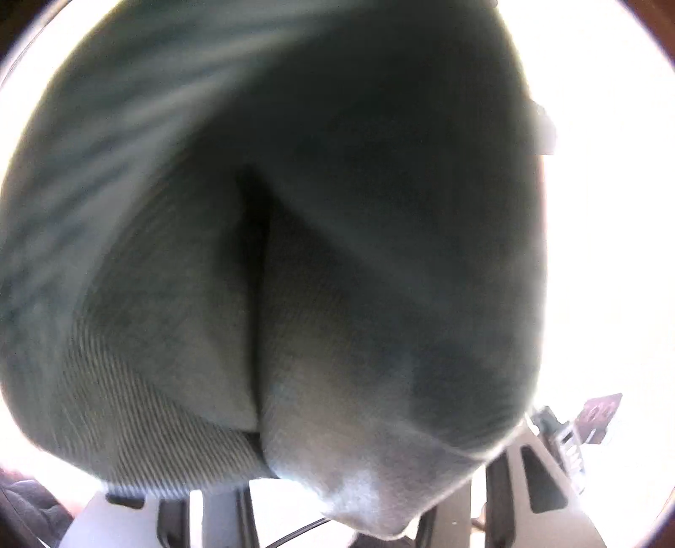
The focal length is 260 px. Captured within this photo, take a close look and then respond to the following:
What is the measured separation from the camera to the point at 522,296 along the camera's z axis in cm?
5.1

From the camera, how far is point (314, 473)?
2.75 inches

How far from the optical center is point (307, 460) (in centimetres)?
7.1

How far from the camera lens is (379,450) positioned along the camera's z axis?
0.224ft

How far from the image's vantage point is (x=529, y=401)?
0.050 m

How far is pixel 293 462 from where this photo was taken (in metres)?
0.071

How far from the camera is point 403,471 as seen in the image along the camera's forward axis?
0.208ft

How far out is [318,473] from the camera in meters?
0.070

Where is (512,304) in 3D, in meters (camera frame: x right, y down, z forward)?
(0.043, 0.004, 0.052)

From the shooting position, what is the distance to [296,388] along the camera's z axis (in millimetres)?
79
